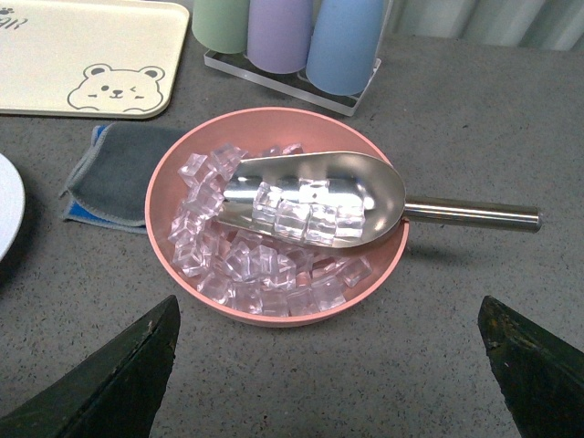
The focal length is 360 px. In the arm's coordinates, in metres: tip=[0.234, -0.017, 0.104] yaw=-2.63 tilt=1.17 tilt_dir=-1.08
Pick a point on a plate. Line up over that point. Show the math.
Plate: pixel (11, 182)
Where the gripper would land: (283, 425)
Gap right in the picture ≈ -0.261 m
Gap up in the picture ≈ 0.187 m
Picture right, in the arm's axes = (cos(yaw), sin(yaw)) = (cos(-2.63), sin(-2.63)) = (-0.872, -0.490)
Picture up, in the arm's axes = (-sin(yaw), cos(yaw)) = (0.490, -0.872)
Move = gap right * picture right + gap up * picture up = -0.261 * (-0.872, -0.490) + 0.187 * (0.490, -0.872) = (0.319, -0.035) m
Target = tip + move = (0.234, -0.017) + (0.319, -0.035) = (0.553, -0.052) m
Length of the move = sqrt(0.319^2 + (-0.035)^2) = 0.321 m
Lined up before moving (within 0.02 m)? 0.321 >= 0.02, so no
